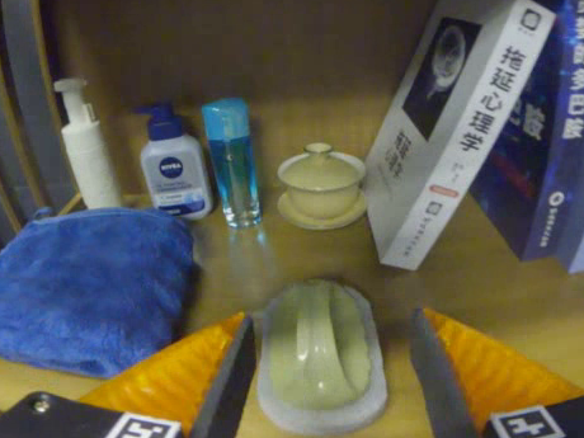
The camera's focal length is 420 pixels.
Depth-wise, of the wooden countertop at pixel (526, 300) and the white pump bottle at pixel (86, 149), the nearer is the wooden countertop.
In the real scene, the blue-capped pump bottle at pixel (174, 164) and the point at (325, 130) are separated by 0.166 m, point to point.
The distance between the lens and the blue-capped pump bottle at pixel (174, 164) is 0.387 m.
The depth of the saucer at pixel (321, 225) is 0.379 m.
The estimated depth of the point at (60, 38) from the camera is 0.372 m.
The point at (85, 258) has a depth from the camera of 0.283 m.
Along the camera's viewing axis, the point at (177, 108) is 0.425 m out.
